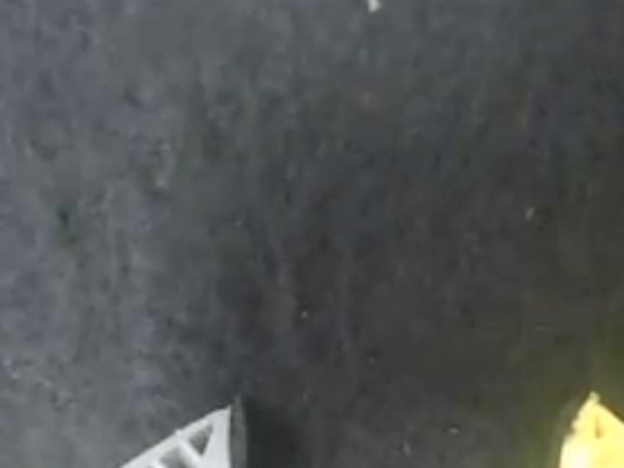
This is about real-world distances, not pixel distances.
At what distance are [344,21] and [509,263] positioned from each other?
1.22 inches

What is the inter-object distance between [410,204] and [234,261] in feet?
0.07

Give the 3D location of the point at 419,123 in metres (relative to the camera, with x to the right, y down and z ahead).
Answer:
(0.011, -0.011, 0.106)

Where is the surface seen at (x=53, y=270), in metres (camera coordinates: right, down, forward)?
(-0.028, 0.004, 0.110)

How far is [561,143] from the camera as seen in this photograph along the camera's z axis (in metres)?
0.11

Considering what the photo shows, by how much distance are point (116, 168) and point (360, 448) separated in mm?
42

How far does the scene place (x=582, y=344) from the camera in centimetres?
11.3

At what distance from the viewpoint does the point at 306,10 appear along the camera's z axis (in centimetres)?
10.2

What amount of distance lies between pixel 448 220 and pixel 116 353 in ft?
0.13

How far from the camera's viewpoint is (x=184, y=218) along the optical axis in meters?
0.11

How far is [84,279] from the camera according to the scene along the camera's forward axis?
0.11 m

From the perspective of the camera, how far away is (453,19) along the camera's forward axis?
103mm

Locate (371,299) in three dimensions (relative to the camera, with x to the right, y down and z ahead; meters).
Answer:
(0.007, 0.007, 0.111)

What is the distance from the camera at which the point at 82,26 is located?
4.05 inches

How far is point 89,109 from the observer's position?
0.10 metres

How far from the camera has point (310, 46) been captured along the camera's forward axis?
4.07 inches
